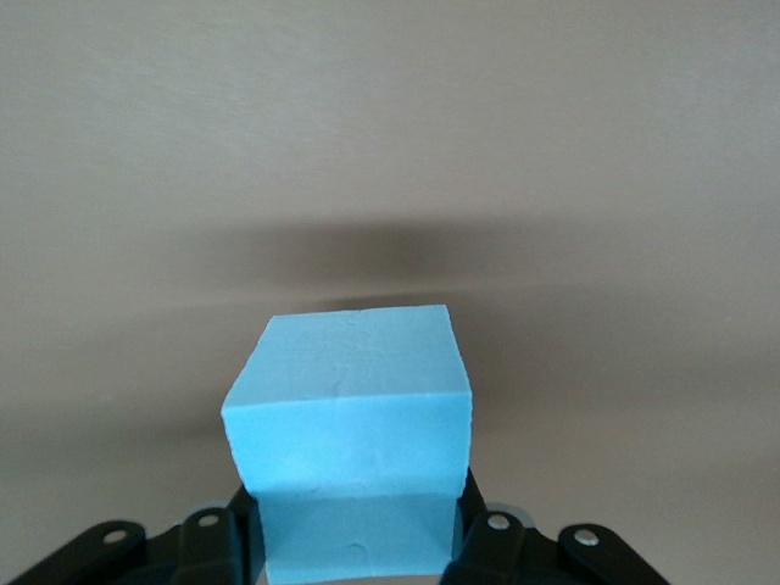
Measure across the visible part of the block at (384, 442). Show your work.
Physical size: about 6.2 cm
Edge pixels: (233, 453), (469, 436)
Size in pixels = sqrt((469 - 233)^2 + (453 - 436)^2) = 237 px
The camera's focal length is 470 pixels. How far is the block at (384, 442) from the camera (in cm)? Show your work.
Distance from the camera = focal length * physical size / size in pixels = 470 * 6.2 / 237 = 12.3 cm
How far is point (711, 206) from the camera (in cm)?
25.0
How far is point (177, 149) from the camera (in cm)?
21.1
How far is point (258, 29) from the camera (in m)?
0.20
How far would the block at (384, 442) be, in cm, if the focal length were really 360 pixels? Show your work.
Distance from the camera = focal length * physical size / size in pixels = 360 * 6.2 / 237 = 9.4 cm
